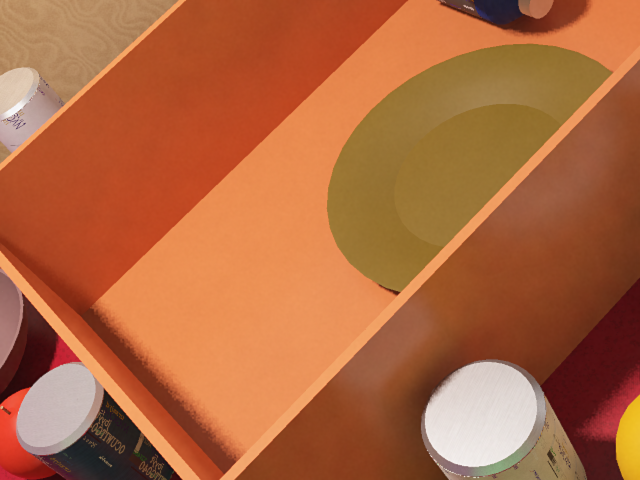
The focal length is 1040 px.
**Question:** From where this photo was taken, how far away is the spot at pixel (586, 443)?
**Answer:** 67.1 cm

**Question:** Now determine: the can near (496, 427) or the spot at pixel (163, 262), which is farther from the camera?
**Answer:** The spot at pixel (163, 262)

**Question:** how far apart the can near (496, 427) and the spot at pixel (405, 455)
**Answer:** 8.7 cm

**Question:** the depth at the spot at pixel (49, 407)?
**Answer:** 73.7 cm

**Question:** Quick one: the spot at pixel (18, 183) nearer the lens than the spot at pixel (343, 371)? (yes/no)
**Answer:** No

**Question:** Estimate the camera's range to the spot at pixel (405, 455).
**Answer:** 64.7 cm

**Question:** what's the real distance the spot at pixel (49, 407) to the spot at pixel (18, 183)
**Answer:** 20.7 cm

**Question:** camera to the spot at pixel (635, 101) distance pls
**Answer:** 63.2 cm

